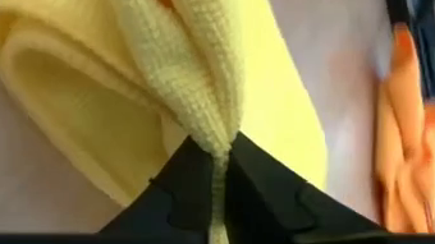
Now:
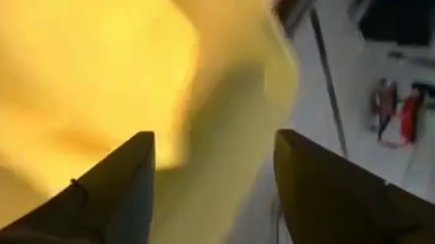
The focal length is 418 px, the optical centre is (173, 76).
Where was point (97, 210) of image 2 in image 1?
on the gripper
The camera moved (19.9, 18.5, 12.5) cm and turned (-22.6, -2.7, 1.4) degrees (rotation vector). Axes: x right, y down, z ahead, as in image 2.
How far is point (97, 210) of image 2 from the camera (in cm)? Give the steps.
Same point in image 1: it moves with the camera, so can't triangulate
Estimated depth ≈ 6.5 cm
